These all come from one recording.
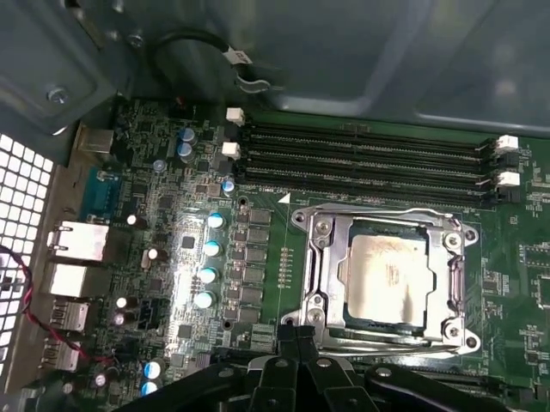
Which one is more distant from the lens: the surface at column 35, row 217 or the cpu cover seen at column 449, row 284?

the cpu cover seen at column 449, row 284

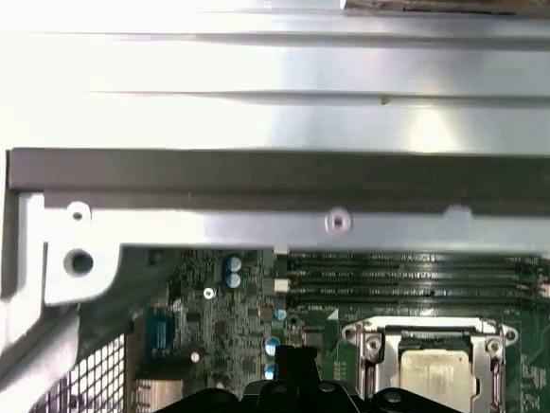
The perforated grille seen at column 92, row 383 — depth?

14.8cm

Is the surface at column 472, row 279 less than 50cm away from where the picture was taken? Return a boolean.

true

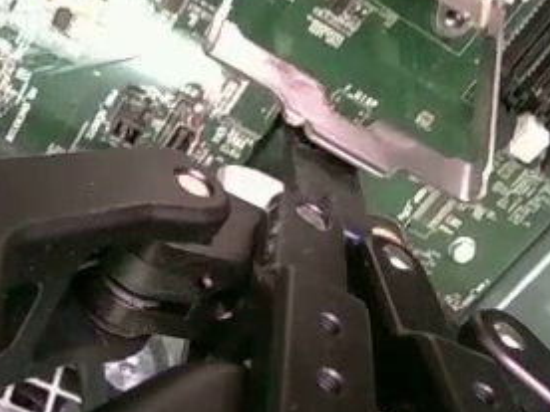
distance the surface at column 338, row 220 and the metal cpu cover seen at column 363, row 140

3.3cm

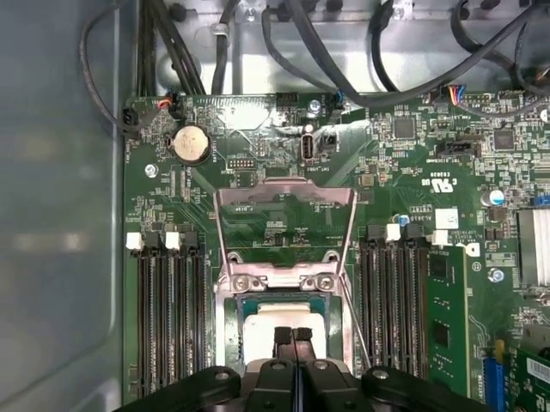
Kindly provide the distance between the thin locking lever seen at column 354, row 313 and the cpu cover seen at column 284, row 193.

7.7cm

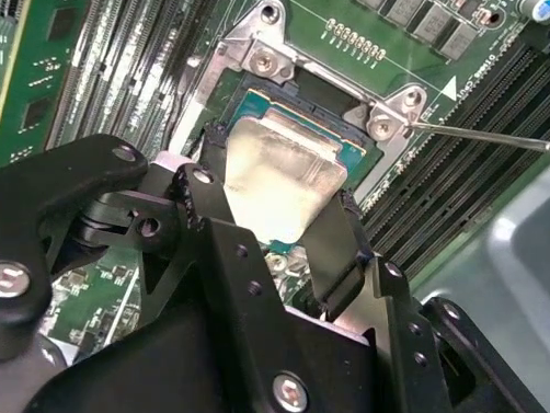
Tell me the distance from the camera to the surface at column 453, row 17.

13.2cm

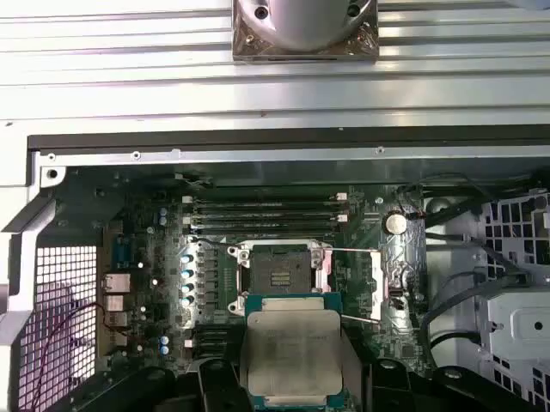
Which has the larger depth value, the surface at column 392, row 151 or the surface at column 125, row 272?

the surface at column 125, row 272

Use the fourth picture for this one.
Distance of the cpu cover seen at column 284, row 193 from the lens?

19.3cm

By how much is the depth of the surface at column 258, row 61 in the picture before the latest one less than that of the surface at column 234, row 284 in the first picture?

4.4cm

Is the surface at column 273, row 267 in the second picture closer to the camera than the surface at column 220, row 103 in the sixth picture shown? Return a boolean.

true

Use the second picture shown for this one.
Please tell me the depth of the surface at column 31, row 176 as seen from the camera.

7.2cm

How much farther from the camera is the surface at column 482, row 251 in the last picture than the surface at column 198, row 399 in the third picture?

25.9cm

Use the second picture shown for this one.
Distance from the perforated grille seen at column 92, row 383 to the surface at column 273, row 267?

9.9cm

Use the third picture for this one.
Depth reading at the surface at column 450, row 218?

22.5cm

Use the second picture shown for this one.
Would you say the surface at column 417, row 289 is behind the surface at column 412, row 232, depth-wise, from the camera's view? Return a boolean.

true

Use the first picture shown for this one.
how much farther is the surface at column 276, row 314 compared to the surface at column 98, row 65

4.0cm

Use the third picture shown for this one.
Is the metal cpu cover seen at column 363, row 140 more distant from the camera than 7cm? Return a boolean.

true

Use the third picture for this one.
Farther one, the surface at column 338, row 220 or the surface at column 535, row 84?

the surface at column 535, row 84

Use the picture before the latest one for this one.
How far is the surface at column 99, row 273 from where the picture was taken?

19.2cm

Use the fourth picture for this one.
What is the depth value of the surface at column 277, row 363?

11.4cm

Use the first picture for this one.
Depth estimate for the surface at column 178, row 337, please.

17.5cm

